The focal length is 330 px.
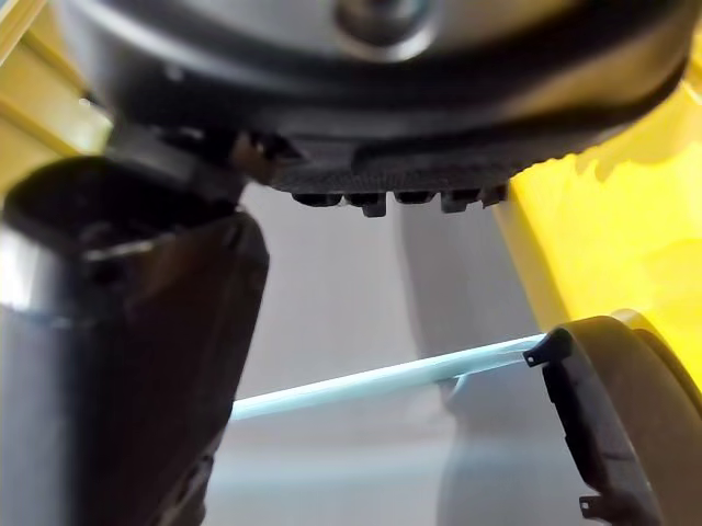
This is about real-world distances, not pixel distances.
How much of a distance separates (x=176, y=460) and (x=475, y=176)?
0.084 metres

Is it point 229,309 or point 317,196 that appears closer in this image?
point 229,309

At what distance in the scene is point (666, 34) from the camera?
4.4 cm

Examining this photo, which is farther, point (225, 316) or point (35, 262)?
point (225, 316)

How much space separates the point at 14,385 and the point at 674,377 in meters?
0.219

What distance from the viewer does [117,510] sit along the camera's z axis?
0.179 feet

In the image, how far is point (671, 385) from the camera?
0.145 metres

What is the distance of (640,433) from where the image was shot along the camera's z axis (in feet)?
0.469

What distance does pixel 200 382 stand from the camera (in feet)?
0.208

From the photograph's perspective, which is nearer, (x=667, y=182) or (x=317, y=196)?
(x=317, y=196)

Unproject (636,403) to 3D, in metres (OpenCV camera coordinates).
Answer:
(0.120, 0.059, 0.143)

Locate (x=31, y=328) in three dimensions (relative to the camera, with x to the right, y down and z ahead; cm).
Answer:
(-4.2, 0.8, 4.2)

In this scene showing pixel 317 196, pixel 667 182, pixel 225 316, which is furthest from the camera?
pixel 667 182

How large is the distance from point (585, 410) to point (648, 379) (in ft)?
0.117

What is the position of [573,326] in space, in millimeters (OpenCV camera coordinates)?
(108, 29, 167)

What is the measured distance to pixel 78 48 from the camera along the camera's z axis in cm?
4.7

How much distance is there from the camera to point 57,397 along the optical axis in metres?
0.044

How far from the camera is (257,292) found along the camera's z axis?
0.070m

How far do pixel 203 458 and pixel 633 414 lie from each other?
17.0cm

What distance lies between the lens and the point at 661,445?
14.3cm

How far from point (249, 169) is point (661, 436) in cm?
19.7

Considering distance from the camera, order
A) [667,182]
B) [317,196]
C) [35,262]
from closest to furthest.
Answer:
[35,262]
[317,196]
[667,182]

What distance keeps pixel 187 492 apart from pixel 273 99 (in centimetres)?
8.0
